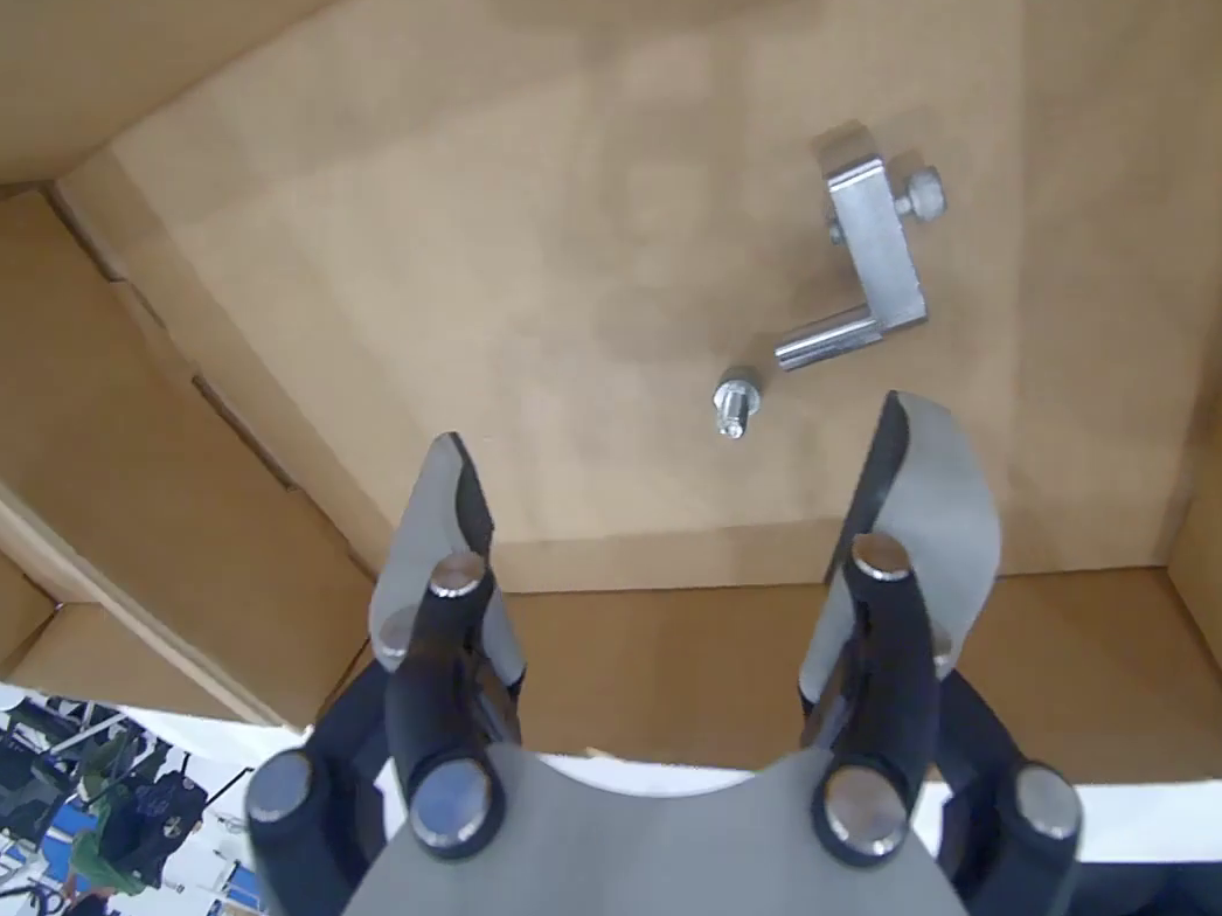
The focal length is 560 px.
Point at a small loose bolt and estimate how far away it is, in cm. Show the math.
Location: (737, 401)
Endpoints: (736, 367), (736, 438)
Size in the image = 438 - 367 = 71 px
Physical size ≈ 1.9 cm
Distance = focal length · physical size / size in the image = 560 · 1.9 / 71 = 15.0 cm
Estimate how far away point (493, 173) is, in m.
0.133
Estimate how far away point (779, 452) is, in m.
0.166
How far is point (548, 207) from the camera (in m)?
0.135
